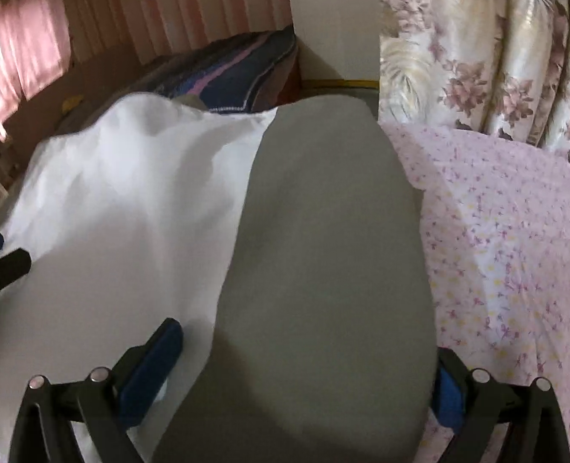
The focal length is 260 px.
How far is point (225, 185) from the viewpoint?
15.9cm

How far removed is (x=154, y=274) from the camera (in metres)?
0.130

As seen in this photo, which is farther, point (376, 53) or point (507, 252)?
point (376, 53)

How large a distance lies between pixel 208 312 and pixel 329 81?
244.9cm

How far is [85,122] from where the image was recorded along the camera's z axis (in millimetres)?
1308

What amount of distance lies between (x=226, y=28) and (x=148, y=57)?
1166mm

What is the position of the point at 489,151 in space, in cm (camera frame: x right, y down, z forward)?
(19.5, -8.0, 18.7)

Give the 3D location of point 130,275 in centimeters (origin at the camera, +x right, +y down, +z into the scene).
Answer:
(-8.8, 2.4, 13.0)

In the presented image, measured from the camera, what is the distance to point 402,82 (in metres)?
0.272

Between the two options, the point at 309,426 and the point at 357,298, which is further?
the point at 357,298

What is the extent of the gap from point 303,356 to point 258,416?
29mm

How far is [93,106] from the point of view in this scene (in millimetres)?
1529

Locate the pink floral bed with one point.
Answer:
[524, 241]

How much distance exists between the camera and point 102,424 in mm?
39

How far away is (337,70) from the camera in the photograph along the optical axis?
78.26 inches

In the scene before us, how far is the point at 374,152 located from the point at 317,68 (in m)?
2.354

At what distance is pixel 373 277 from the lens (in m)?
0.103

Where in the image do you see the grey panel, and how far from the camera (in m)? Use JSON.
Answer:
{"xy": [324, 262], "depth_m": 0.111}

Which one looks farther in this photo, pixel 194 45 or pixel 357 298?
pixel 194 45
